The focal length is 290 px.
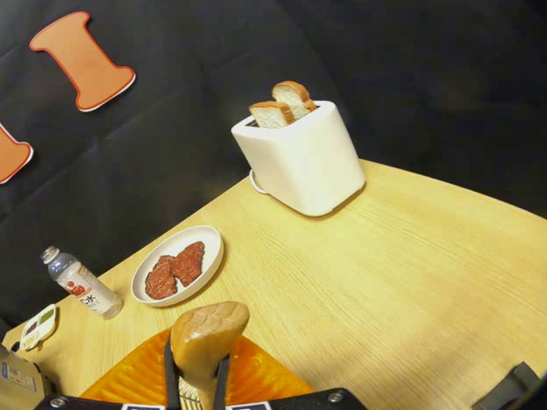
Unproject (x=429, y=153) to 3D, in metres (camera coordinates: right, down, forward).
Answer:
(0.421, -0.144, 0.650)

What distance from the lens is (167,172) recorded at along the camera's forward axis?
66.0 centimetres

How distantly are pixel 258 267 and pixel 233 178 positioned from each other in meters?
0.391

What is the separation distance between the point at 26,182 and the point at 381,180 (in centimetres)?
78.3

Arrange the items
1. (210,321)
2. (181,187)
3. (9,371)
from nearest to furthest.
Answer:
(210,321)
(9,371)
(181,187)

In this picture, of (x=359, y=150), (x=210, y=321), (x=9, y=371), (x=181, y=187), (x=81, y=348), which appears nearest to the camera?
(x=210, y=321)

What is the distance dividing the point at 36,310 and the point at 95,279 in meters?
0.507

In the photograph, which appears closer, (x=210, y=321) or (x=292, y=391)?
(x=292, y=391)

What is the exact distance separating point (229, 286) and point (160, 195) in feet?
1.268

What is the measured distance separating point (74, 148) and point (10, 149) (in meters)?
0.182

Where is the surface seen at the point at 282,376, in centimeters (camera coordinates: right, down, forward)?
(0.9, 7.7, 9.4)

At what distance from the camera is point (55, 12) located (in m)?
0.374

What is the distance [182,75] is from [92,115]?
0.806 feet

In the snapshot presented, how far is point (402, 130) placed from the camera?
67.0 cm

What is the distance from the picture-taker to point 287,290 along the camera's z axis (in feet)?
1.148

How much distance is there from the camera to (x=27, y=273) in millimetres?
560

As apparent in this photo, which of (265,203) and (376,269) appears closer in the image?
(376,269)

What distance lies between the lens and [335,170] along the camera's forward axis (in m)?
0.393

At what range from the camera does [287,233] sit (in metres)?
0.454

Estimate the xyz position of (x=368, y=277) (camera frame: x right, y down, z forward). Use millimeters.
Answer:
(116, 93, 310)

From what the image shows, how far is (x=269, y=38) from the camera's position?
643 mm

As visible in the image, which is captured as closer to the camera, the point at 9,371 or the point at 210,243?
the point at 9,371

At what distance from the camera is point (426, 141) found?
63.3cm
